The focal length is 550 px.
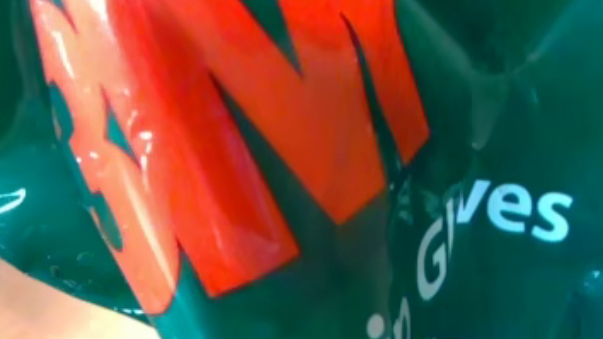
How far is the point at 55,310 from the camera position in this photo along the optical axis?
1.746ft

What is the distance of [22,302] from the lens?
570 mm

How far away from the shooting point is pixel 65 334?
1.653ft

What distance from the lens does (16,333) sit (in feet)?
1.795
